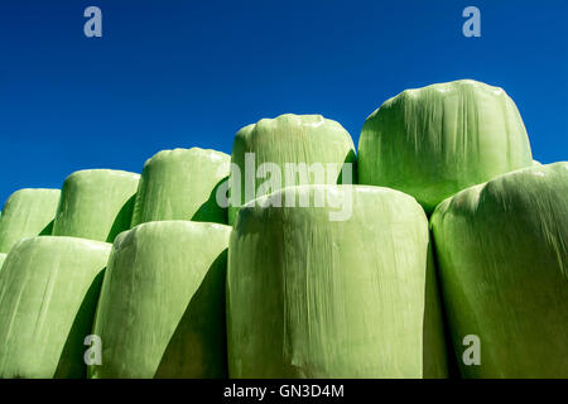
- please estimate depth for the green plastic wrap at (333, 289)
- It's roughly 10.5 ft from the lens.
- please estimate depth for the spot at pixel (266, 142)
- It's roughly 14.9 ft from the lens.
- please estimate depth for the spot at pixel (534, 184)
- It's roughly 10.4 ft from the lens.
